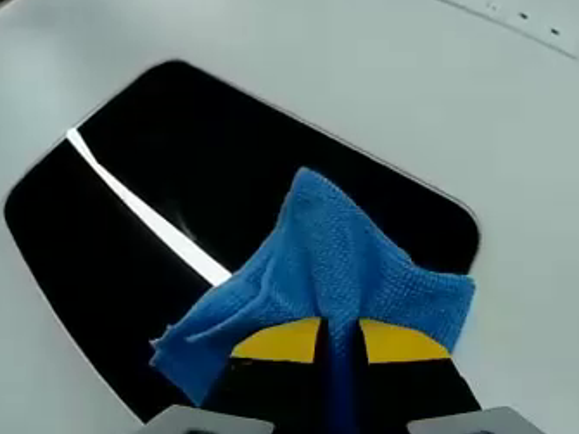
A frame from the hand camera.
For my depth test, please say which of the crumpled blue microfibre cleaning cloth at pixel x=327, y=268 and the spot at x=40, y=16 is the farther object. the spot at x=40, y=16
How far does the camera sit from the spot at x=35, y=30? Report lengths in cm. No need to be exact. about 33 cm
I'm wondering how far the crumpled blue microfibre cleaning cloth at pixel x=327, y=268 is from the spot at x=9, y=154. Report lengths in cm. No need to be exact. about 25 cm
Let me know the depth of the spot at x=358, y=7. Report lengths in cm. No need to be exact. about 28 cm
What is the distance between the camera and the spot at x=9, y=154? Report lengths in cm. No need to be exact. about 22 cm
